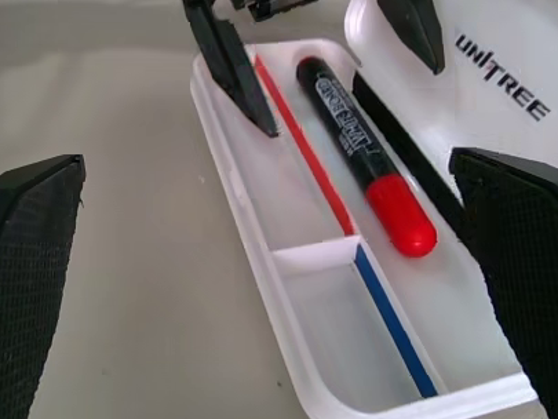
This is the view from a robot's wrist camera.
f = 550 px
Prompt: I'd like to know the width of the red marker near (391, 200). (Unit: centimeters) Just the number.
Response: 1.8

